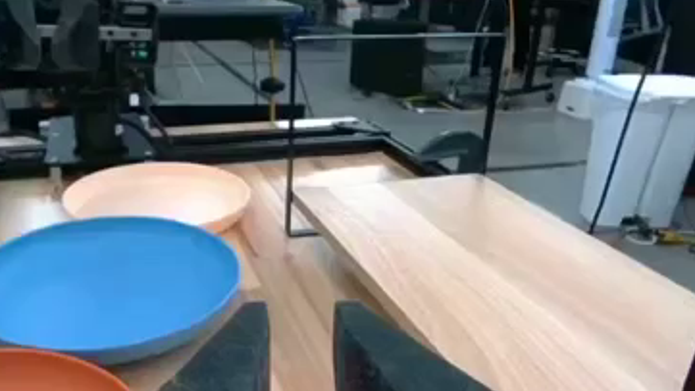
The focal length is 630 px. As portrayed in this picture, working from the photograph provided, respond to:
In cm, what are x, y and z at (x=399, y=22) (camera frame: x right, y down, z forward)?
(31.3, -111.5, 416.1)

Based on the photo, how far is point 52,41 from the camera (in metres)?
0.487

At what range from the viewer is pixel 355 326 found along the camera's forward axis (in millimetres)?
95

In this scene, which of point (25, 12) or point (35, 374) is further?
point (25, 12)

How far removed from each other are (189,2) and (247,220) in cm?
72.6

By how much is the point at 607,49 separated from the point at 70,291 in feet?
13.341

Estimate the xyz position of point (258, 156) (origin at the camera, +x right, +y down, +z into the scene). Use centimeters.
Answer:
(-11.3, -4.8, 77.6)

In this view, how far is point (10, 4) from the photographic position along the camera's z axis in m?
0.471

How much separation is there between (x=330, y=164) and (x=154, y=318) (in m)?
0.388

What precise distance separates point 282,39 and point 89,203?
2.315ft

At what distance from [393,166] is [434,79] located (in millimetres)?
3595

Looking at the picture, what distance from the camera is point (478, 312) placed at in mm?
414

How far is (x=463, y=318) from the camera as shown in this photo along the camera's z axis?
15.92 inches

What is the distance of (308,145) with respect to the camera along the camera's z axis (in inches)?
31.54

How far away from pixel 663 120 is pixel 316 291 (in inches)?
91.28

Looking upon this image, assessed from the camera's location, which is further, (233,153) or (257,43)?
(257,43)

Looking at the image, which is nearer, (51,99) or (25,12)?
(25,12)

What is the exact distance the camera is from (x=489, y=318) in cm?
40.9

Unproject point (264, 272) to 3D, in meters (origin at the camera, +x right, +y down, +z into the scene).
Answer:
(-0.070, 0.064, 0.512)

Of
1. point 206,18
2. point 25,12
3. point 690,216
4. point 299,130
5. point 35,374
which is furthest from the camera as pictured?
point 690,216

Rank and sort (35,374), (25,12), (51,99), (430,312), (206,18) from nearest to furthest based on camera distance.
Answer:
(35,374)
(430,312)
(25,12)
(51,99)
(206,18)

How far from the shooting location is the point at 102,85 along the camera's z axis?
0.674 m

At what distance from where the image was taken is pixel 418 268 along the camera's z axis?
0.460 m
